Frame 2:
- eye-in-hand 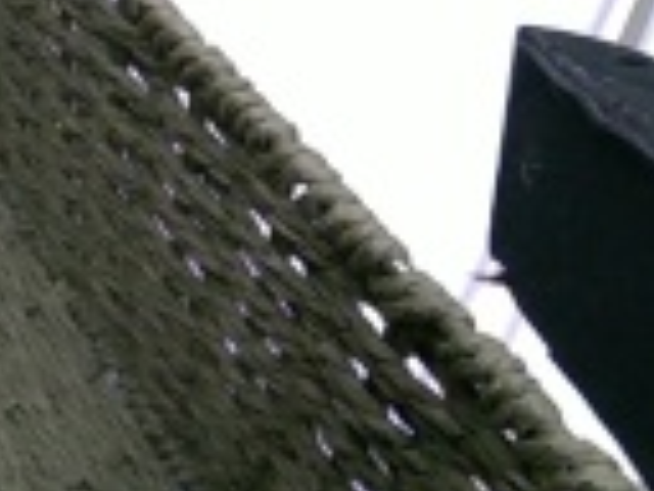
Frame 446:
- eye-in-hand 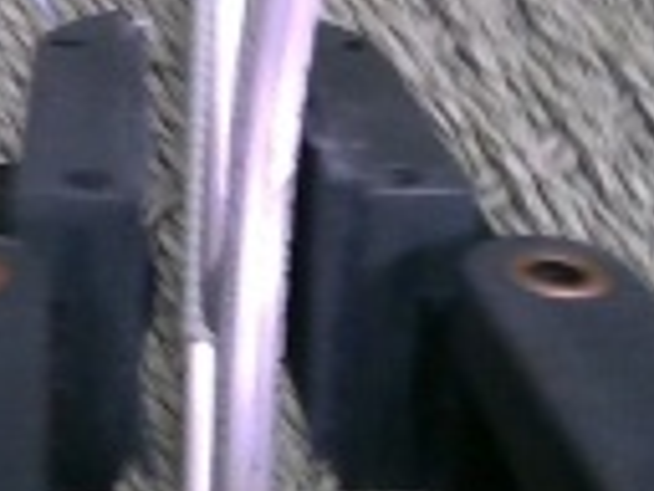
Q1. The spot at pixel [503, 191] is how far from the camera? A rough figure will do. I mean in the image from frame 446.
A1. 7 inches

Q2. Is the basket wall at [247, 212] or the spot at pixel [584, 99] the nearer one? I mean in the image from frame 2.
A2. the spot at pixel [584, 99]

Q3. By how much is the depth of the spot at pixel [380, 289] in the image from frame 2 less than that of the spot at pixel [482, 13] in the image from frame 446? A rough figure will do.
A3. 1 inch

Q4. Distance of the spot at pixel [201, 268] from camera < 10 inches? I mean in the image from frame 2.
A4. yes

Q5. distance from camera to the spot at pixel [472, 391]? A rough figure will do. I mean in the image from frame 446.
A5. 3 inches

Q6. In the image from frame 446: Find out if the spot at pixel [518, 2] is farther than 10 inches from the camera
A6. no

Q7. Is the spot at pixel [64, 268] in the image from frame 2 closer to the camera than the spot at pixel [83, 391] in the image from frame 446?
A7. no

